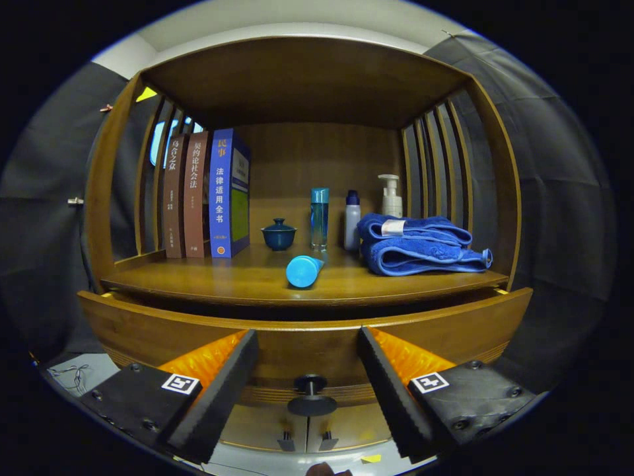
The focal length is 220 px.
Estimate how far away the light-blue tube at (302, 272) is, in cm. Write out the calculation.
Real size ≈ 3.3 cm
Endpoints: (287, 267), (317, 277)
Size in the image = √((317 − 287)² + (277 − 267)²) = 32 px
Distance = focal length × real size ÷ size in the image = 220 × 3.3 ÷ 32 = 22.7 cm
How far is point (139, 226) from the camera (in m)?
0.260
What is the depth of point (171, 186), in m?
0.316
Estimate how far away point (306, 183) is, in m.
0.504
